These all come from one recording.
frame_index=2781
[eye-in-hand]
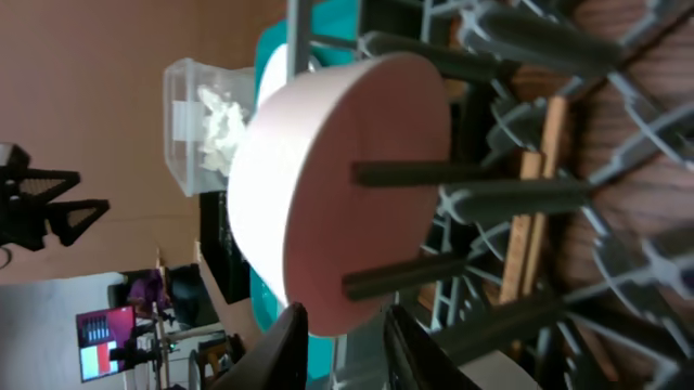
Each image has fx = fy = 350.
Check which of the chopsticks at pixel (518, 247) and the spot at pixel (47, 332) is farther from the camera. the spot at pixel (47, 332)
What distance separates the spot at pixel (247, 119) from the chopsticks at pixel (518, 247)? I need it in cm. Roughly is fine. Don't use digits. forty-six centimetres
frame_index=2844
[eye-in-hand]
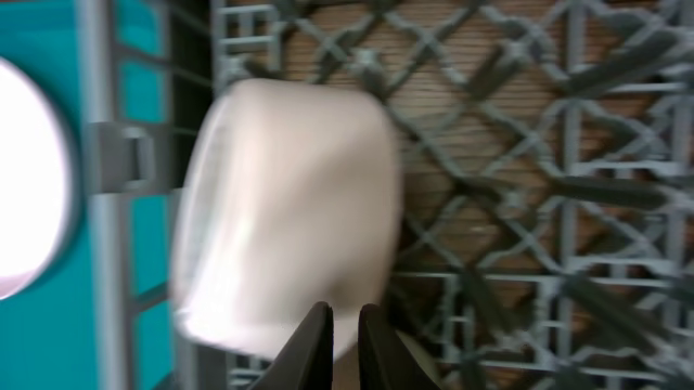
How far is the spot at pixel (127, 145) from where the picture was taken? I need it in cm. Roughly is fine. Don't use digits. fifteen centimetres
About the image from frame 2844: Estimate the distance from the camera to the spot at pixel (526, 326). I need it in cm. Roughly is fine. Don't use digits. twenty centimetres
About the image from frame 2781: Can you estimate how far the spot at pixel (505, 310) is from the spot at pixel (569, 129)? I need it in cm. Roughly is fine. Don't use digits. eight centimetres
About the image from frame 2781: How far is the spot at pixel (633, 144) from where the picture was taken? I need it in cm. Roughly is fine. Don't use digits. thirteen centimetres
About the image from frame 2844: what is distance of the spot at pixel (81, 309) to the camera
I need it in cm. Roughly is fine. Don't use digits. twenty-seven centimetres
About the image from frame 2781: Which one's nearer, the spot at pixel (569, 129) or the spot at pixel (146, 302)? the spot at pixel (569, 129)
